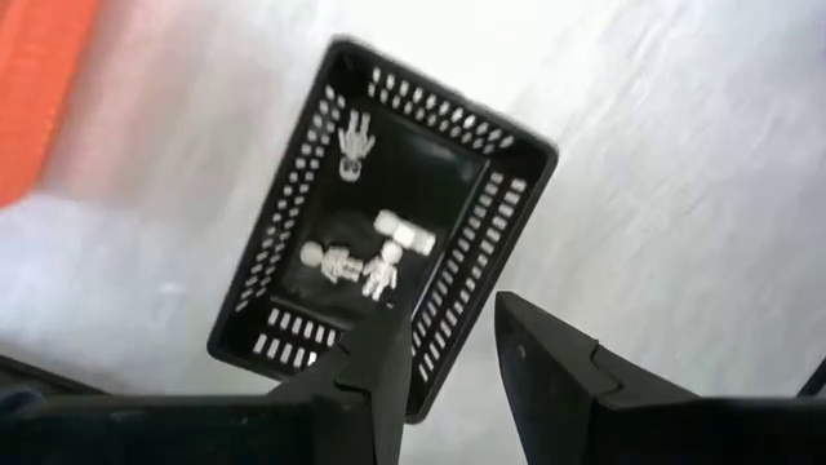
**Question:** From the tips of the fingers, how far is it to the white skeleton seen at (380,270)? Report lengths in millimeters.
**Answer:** 129 mm

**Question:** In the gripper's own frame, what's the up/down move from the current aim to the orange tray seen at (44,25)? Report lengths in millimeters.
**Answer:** 78 mm up

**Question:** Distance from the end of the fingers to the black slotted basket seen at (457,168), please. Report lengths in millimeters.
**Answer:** 139 mm

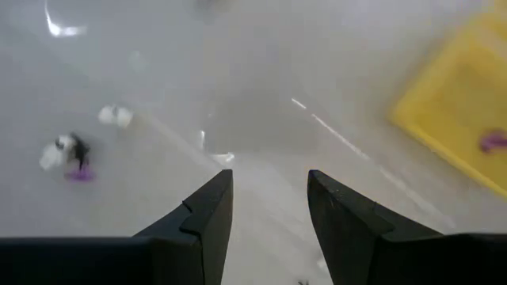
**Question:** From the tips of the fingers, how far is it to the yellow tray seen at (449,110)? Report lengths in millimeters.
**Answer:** 203 mm

